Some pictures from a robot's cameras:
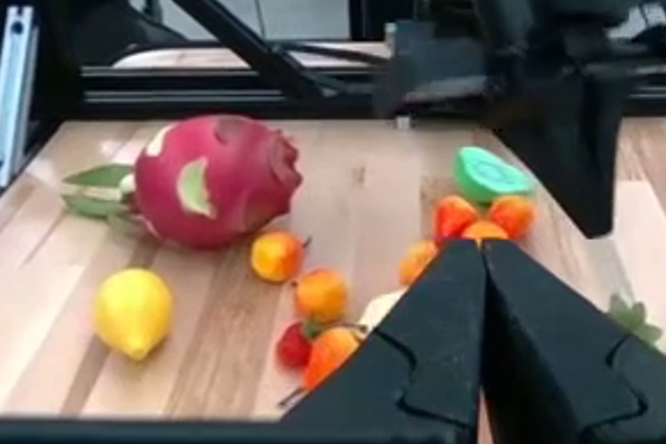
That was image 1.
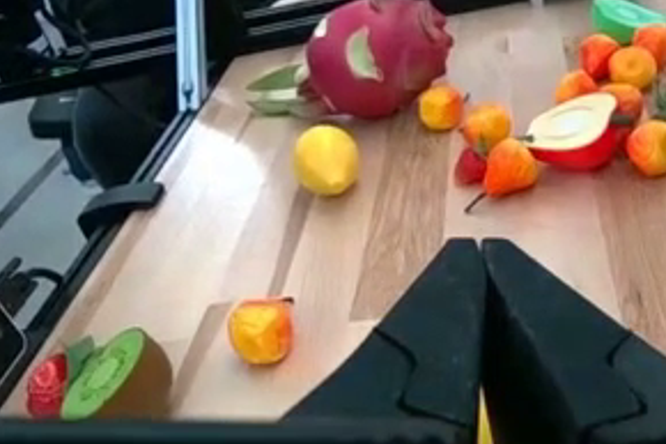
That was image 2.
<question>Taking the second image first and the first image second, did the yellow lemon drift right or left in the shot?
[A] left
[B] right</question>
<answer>A</answer>
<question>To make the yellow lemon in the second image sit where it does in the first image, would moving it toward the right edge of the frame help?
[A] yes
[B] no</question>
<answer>B</answer>
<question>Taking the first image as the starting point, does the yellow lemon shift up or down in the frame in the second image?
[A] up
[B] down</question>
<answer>A</answer>
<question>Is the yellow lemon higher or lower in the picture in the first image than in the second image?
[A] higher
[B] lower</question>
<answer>B</answer>
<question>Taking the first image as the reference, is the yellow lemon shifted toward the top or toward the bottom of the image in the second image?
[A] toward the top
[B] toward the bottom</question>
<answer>A</answer>
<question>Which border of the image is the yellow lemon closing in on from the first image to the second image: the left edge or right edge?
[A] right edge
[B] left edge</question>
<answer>A</answer>
